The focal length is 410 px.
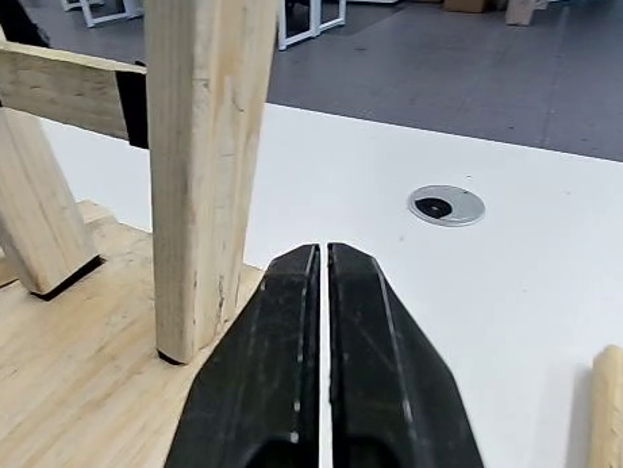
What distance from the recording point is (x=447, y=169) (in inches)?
14.47

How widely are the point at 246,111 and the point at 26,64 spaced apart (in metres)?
0.085

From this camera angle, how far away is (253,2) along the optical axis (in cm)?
12.0

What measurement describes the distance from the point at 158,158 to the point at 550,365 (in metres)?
0.205

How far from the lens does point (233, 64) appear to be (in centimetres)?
12.3

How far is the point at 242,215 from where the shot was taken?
0.163m

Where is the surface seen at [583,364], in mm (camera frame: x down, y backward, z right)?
(66, -203, 137)

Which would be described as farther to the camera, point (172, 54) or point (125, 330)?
point (125, 330)

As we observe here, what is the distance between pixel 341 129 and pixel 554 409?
333 millimetres

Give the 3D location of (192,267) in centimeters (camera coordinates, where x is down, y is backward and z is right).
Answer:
(1.2, -15.0, -4.3)

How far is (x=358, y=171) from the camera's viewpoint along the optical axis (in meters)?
0.372

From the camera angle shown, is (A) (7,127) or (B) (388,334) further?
(A) (7,127)

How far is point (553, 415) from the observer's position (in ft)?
0.601

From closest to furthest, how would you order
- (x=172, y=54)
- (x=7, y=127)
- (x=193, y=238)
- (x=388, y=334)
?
(x=388, y=334) → (x=172, y=54) → (x=193, y=238) → (x=7, y=127)

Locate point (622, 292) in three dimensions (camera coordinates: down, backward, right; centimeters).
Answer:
(3.5, -23.9, 18.6)

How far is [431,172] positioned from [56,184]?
0.283 metres

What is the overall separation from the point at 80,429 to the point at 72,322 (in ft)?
0.203

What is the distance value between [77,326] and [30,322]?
2.5 centimetres

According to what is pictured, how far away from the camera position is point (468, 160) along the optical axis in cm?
38.0

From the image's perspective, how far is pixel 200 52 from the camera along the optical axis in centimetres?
11.3

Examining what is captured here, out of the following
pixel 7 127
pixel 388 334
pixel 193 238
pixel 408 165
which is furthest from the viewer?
pixel 408 165

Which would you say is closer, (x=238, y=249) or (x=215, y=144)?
(x=215, y=144)

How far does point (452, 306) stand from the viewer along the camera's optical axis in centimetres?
23.9
